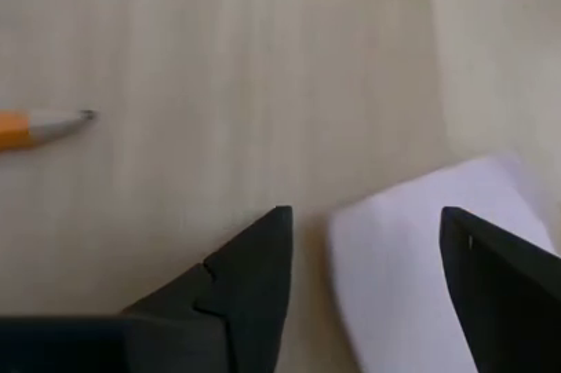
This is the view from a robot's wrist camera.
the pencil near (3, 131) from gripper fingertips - 7.7 centimeters.
